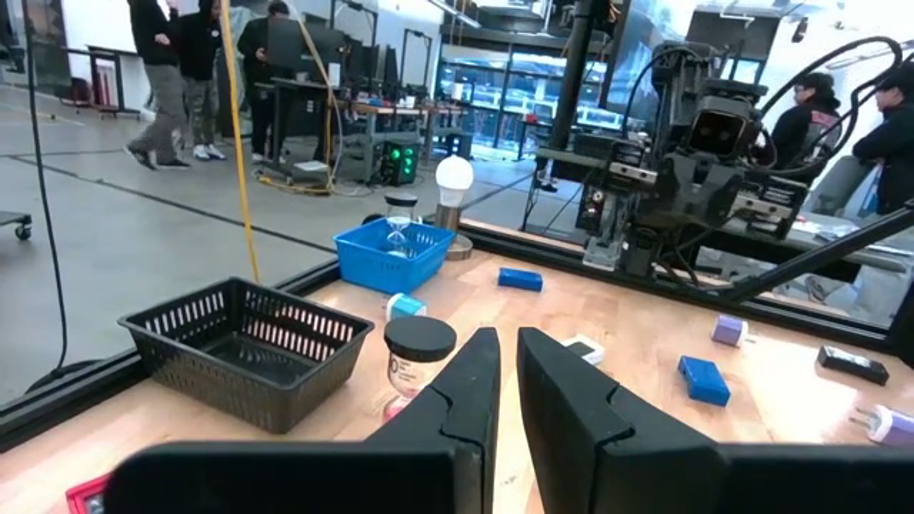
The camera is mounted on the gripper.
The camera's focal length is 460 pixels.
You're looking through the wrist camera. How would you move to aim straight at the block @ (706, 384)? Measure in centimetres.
22.6 centimetres to the right, 20.6 centimetres down.

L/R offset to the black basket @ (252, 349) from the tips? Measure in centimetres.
19.7 centimetres to the left.

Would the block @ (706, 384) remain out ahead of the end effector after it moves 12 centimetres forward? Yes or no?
Yes.

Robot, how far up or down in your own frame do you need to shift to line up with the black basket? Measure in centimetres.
15.8 centimetres down.

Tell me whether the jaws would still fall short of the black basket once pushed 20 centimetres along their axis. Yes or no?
Yes.

